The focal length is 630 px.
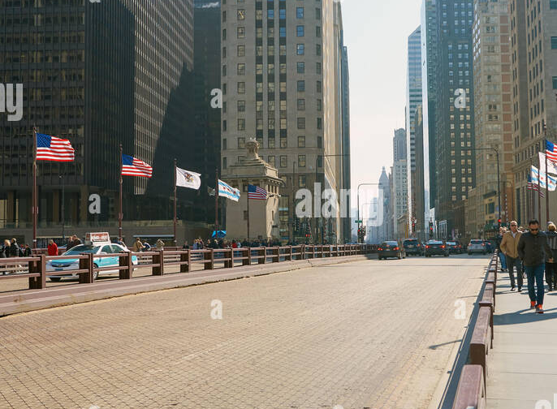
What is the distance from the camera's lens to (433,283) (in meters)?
24.5

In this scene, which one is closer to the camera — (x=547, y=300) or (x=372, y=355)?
(x=372, y=355)

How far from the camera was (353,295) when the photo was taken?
764 inches

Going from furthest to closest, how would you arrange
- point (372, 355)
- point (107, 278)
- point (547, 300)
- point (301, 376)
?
point (107, 278) → point (547, 300) → point (372, 355) → point (301, 376)

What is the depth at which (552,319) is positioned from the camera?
12.5 m

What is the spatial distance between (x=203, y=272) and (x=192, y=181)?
12405 mm

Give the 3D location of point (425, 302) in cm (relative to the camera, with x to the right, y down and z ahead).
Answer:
(413, 276, 1726)

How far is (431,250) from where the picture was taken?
62.1m

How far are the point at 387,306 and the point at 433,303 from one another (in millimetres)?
1476

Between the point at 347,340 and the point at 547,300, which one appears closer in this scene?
the point at 347,340

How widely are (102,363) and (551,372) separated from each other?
19.8 feet

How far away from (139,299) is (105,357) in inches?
391

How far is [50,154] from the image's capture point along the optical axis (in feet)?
110

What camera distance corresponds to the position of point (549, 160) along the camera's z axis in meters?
32.0

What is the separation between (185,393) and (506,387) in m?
3.62

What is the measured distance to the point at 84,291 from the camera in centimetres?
1860

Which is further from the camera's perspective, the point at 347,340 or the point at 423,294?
the point at 423,294

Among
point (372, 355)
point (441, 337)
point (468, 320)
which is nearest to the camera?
point (372, 355)

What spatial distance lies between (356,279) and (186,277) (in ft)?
24.2

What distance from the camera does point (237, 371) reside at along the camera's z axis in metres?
8.28

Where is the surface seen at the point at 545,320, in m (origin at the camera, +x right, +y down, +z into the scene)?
(5.49, 2.39, 12.38)

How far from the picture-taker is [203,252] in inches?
1180

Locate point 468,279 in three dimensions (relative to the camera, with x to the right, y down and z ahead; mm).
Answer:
(8365, 3323, 26923)
